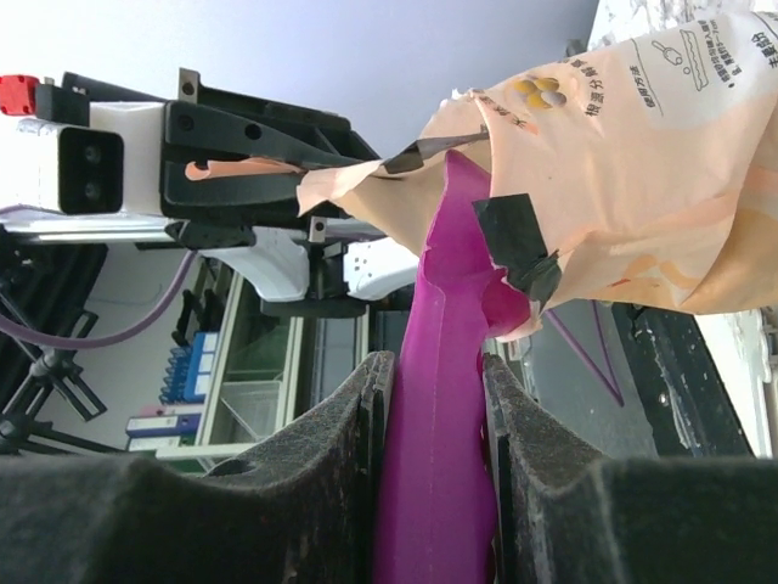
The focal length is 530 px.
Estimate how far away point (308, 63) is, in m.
0.672
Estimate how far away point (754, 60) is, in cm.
19.8
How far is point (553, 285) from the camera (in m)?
0.178
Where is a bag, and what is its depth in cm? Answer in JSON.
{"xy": [737, 149], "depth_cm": 19.3}
